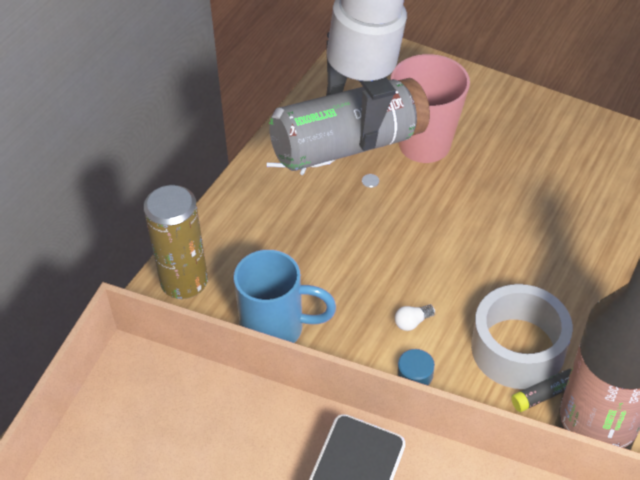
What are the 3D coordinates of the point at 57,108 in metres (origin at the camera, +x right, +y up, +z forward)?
(-0.335, 0.168, 1.358)

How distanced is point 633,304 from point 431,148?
451 mm

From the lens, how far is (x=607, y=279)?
1.17 meters

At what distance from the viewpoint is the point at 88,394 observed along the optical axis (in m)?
1.08

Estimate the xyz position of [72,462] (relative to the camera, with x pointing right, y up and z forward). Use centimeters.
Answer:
(-24.1, -21.7, 103.7)

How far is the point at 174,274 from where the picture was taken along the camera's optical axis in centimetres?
112.5

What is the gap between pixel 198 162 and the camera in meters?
1.77

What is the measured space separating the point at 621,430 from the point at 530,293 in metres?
0.19

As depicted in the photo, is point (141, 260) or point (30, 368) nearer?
point (30, 368)

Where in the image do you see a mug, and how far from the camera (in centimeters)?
(270, 284), 113.3 centimeters

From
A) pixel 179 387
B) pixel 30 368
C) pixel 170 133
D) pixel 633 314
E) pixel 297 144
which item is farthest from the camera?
pixel 170 133

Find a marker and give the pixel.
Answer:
[541,391]

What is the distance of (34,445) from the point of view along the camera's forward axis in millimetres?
1026

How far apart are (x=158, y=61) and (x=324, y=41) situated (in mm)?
1292

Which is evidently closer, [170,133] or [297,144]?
[297,144]

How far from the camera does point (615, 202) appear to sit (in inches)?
48.99

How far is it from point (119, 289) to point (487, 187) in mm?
456

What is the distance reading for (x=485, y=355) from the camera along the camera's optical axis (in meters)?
1.08

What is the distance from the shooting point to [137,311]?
1.09m
